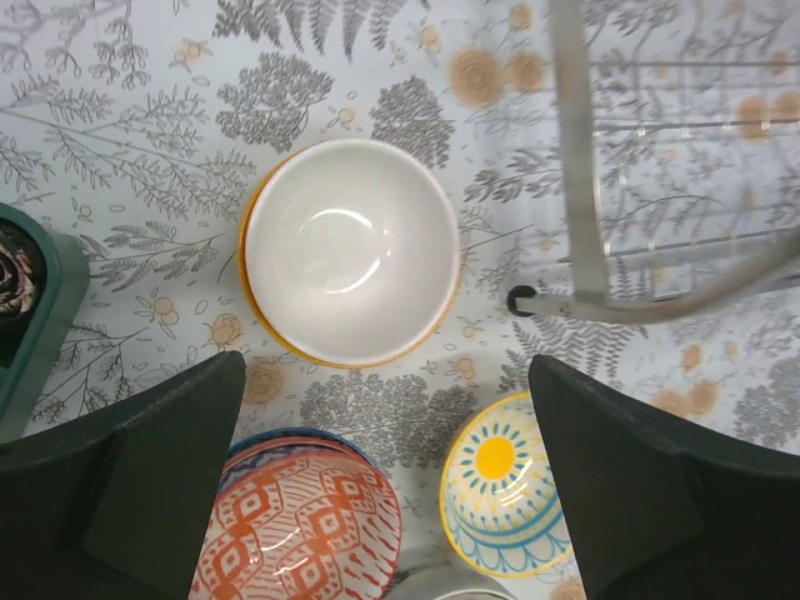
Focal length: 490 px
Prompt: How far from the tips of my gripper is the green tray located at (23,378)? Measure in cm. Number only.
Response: 16.6

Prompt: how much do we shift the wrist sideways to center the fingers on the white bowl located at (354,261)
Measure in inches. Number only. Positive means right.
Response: -0.8

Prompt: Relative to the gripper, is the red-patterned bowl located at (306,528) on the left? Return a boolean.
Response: true

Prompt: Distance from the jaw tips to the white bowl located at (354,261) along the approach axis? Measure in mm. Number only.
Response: 131

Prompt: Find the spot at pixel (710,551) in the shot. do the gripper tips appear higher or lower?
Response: higher

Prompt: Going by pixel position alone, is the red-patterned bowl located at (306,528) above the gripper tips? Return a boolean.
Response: false

